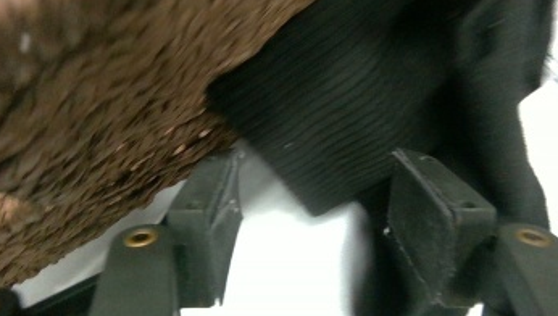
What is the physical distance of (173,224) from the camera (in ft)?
0.24

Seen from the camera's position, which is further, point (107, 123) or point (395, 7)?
point (395, 7)

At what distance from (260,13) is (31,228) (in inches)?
3.58

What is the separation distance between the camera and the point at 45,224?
0.11 meters

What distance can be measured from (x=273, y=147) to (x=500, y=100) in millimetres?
80

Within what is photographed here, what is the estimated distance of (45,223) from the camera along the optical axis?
0.11 metres

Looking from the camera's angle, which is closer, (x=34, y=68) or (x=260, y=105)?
(x=34, y=68)

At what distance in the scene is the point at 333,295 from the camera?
0.476 ft

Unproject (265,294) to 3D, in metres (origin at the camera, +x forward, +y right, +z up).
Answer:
(0.142, -0.006, -0.055)

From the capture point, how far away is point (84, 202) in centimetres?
11.2

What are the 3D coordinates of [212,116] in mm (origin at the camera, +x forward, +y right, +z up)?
(124, -24, 15)

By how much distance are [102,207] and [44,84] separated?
0.08 metres

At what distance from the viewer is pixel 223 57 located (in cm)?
8.9

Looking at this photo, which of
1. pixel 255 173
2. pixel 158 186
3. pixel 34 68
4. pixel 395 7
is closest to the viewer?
pixel 34 68

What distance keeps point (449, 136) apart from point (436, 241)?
0.196 feet

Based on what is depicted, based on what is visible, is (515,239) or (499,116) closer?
(515,239)

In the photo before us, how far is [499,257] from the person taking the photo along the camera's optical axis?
0.215ft

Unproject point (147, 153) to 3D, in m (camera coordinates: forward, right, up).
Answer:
(0.116, -0.043, 0.001)

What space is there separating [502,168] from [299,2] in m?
0.08

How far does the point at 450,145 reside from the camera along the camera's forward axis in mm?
121

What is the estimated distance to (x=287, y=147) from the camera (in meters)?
0.12

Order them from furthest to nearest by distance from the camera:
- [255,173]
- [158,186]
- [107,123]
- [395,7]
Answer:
[255,173], [158,186], [395,7], [107,123]
